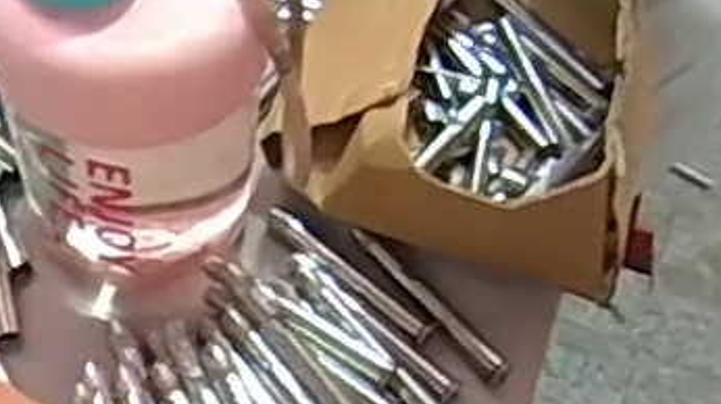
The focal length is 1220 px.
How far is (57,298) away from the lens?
1.466 feet

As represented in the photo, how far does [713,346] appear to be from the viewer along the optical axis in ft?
4.238

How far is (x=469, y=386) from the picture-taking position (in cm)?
44.4

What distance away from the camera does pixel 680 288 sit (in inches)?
52.86

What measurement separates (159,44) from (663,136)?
383 mm

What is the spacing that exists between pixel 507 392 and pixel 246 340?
0.098 m

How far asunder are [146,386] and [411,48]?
16.3 centimetres

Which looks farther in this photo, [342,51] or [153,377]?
[342,51]

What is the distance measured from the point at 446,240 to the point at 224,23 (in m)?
0.126

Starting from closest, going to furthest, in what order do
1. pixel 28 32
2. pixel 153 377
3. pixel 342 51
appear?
pixel 28 32
pixel 153 377
pixel 342 51

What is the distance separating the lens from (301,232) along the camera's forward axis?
1.542 feet

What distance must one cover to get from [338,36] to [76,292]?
0.491 ft

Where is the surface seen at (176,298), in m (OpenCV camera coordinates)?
(-0.068, 0.036, 0.448)

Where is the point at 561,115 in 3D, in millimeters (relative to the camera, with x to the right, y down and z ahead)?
(86, -37, 530)

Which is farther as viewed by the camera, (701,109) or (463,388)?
(701,109)

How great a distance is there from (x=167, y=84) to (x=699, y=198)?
45.58 inches

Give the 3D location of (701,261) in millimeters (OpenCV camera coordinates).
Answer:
(377, 65, 1379)

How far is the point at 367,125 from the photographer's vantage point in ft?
1.448

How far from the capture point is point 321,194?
0.462 metres

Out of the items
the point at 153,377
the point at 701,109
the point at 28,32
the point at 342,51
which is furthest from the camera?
the point at 701,109

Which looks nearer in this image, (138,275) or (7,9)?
(7,9)

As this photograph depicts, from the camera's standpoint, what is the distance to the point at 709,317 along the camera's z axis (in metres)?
1.318

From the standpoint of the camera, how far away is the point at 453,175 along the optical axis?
0.498 m
